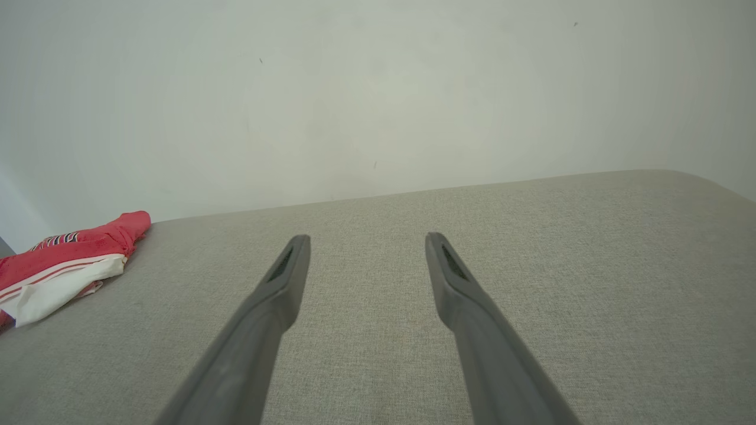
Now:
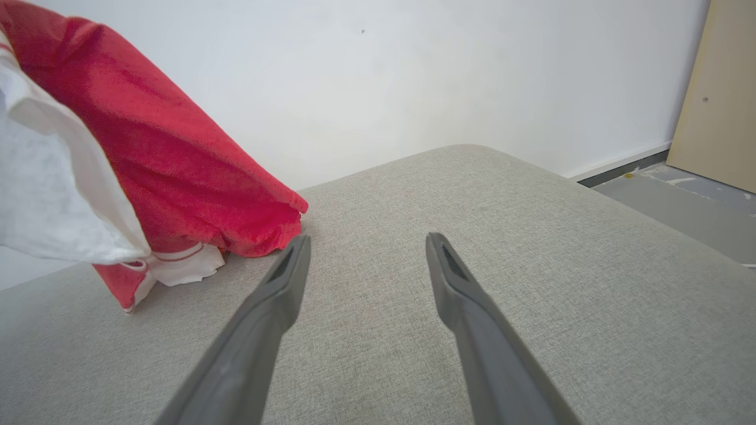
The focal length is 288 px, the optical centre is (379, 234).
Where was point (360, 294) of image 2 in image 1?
[587, 331]
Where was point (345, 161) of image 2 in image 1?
[511, 162]
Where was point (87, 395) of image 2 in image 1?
[305, 341]
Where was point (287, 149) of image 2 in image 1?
[456, 141]
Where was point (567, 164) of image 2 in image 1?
out of view
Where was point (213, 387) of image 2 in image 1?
on the gripper
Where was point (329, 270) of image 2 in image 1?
[541, 291]
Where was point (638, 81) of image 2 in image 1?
out of view
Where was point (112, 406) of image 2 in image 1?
[330, 361]
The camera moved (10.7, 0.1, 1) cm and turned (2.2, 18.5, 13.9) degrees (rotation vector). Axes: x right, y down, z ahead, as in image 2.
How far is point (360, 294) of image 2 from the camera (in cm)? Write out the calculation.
Match in image 1: (587, 331)
Lens distortion: small
Without the rotation = (587, 331) rotated by (-2.2, -18.5, -13.9) degrees = (486, 292)
Parallax in x = 486 − 360 = 126 px
Pixels from centre = 486 − 379 = 107 px
Depth = (focal length × move right − pixels from centre × move ahead) ÷ parallax = (288 × 10.7 − 107 × 1) ÷ 126 = (3081.6 − 107) ÷ 126 = 2974.6 ÷ 126 = 23.6 cm
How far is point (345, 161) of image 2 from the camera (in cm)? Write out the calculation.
Match in image 1: (511, 162)
Lens distortion: small
Without the rotation = (511, 162) rotated by (-2.2, -18.5, -13.9) degrees = (393, 162)
Parallax in x = 393 − 345 = 48 px
Pixels from centre = 393 − 379 = 14 px
Depth = (focal length × move right − pixels from centre × move ahead) ÷ parallax = (288 × 10.7 − 14 × 1) ÷ 48 = (3081.6 − 14) ÷ 48 = 3067.6 ÷ 48 = 63.9 cm
